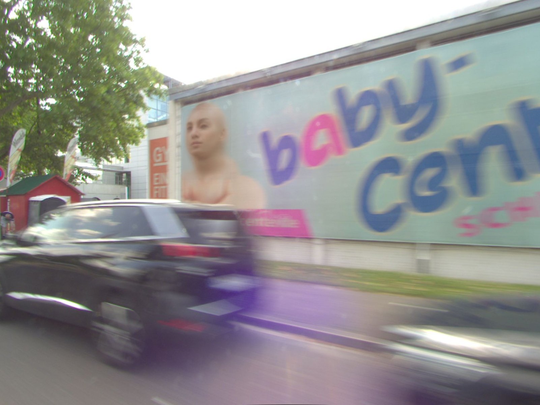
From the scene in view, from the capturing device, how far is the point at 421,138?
10.3 m

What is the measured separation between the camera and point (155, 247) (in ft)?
10.4

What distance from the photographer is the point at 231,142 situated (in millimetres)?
14823

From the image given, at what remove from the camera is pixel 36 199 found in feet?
53.0

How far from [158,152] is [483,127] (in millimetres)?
17072

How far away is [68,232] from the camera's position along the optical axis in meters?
4.11

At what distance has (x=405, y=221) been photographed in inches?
416

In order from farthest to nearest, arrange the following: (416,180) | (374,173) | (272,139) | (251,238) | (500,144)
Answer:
(272,139)
(374,173)
(416,180)
(500,144)
(251,238)

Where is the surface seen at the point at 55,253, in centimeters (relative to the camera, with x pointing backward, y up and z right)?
(-396, -57, -248)

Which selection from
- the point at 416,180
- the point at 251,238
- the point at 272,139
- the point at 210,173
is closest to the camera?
the point at 251,238

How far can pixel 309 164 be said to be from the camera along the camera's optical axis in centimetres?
1257

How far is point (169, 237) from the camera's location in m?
3.25

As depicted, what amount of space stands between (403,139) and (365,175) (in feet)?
5.43

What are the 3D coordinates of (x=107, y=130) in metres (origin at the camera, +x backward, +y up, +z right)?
(-22.30, 4.53, -10.60)

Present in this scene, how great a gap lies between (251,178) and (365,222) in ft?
17.0

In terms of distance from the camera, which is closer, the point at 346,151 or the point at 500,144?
the point at 500,144

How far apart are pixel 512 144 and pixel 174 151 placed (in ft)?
45.0

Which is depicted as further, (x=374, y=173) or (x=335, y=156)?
(x=335, y=156)

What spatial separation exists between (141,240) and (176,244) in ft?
1.60

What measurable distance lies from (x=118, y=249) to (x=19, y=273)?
2.13 m

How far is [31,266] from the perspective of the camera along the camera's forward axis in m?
4.25

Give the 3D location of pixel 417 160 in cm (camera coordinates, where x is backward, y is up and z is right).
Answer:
(-1037, 127, 470)

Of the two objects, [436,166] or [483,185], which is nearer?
[483,185]
